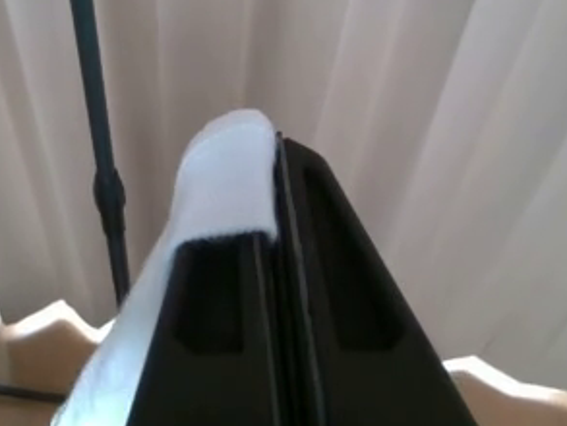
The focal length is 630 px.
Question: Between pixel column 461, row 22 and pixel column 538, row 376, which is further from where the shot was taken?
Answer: It would be pixel column 538, row 376.

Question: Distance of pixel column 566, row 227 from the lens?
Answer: Maybe 106.9 cm.

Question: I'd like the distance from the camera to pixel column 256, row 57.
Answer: Around 88.6 cm.

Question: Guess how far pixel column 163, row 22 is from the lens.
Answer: Around 79.2 cm.

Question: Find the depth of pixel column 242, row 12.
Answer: It's 83.1 cm away.

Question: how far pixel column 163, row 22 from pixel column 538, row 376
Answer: Roughly 114.7 cm in a straight line.

